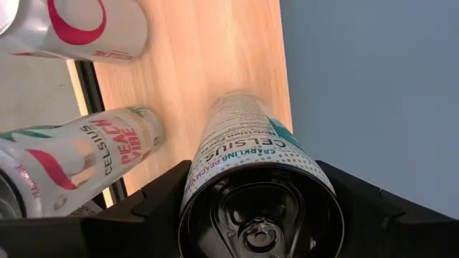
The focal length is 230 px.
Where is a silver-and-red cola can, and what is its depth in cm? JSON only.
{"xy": [64, 160], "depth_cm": 11.4}
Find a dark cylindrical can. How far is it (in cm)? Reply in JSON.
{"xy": [260, 208], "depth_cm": 7.6}
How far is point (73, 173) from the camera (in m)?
0.118
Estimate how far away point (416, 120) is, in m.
0.252
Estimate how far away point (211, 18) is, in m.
0.209
